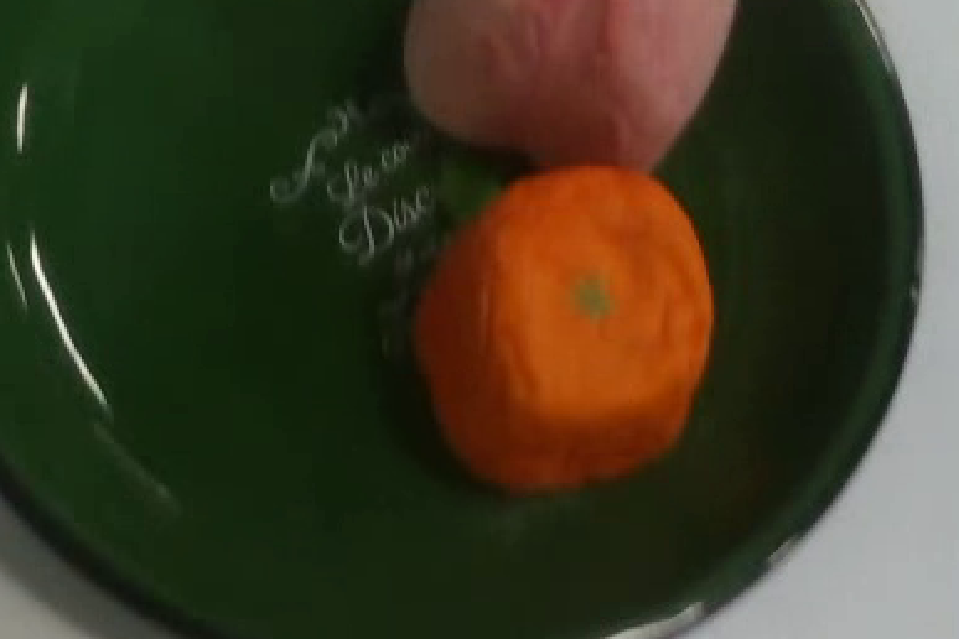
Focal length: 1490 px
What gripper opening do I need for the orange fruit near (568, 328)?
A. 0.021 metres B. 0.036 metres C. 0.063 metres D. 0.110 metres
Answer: C
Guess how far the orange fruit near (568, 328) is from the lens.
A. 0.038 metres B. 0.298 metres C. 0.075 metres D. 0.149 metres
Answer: B
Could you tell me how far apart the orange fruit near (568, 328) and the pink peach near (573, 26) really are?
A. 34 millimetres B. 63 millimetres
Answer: B
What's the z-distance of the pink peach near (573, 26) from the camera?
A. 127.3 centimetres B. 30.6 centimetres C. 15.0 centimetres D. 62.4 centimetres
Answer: B
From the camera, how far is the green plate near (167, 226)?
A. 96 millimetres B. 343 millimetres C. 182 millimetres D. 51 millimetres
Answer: B
